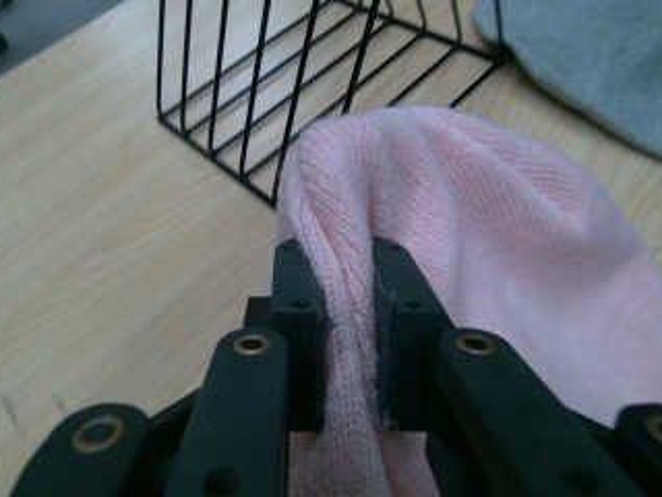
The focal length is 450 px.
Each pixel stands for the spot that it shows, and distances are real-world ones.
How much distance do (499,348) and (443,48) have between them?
0.314 m

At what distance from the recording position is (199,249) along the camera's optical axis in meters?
0.255

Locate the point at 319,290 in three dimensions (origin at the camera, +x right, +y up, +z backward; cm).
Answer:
(-0.3, -0.9, -9.3)

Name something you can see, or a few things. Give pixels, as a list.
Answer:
- pink beanie [493,239]

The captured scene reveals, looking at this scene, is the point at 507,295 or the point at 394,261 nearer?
the point at 394,261

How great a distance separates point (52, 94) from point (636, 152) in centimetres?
41.4

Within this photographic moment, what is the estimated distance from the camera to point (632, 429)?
0.192ft

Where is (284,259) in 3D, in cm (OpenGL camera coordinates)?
(-1.0, -0.2, -9.8)

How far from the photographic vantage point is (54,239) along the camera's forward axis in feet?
0.873

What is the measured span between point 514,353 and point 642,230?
0.717 feet

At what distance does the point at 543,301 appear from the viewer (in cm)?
17.4

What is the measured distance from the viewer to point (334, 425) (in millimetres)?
85

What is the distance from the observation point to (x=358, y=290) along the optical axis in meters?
0.094

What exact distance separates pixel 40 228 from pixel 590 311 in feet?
0.987

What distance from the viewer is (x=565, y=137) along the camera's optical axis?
0.281 meters

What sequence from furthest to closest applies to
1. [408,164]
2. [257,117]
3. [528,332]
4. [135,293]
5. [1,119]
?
[1,119] → [257,117] → [135,293] → [528,332] → [408,164]

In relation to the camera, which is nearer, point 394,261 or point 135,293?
point 394,261

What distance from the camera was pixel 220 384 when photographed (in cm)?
6.1
